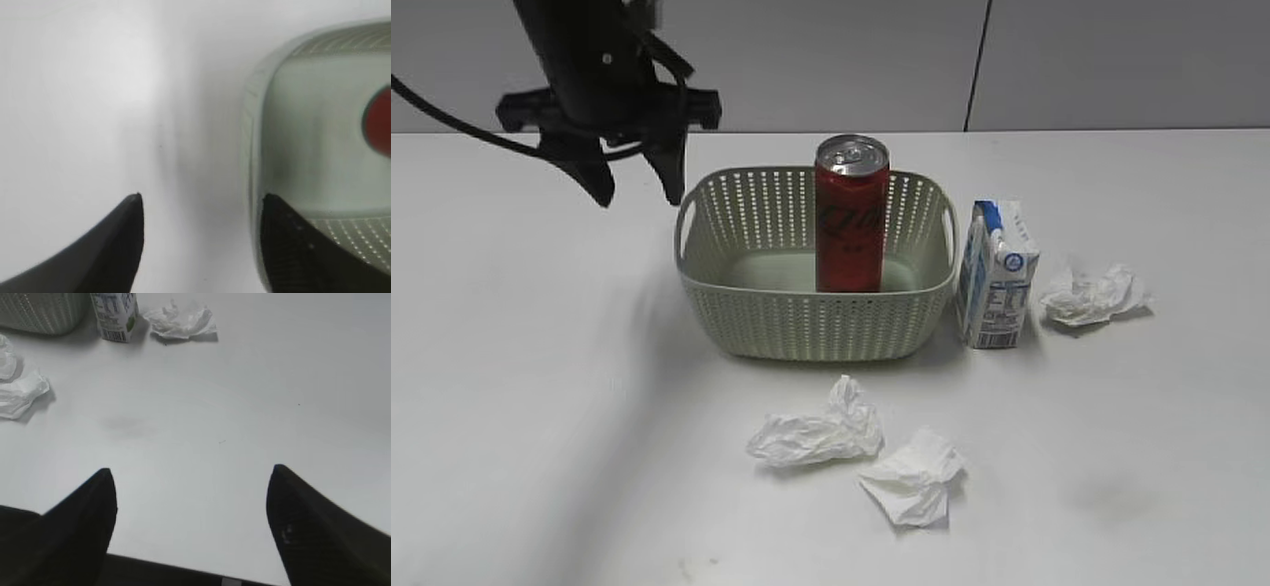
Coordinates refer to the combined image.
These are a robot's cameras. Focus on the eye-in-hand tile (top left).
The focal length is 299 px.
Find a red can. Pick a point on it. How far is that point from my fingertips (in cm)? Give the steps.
Where the fingertips would meet: at (202, 219), depth ~ 12.0 cm
Red can: at (380, 122), depth ~ 22.1 cm
Forward = object depth - fingertip depth = 22.1 - 12.0 = 10.1 cm
Right of the fingertips ~ 13.1 cm
Down from the fingertips ~ -4.4 cm
Total distance = sqrt(forward**2 + right**2 + down**2) = sqrt(10.1**2 + 13.1**2 + (-4.4)**2) = 17.1 cm
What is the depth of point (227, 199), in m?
0.254
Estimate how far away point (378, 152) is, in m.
0.235
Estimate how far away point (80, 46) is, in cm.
22.3
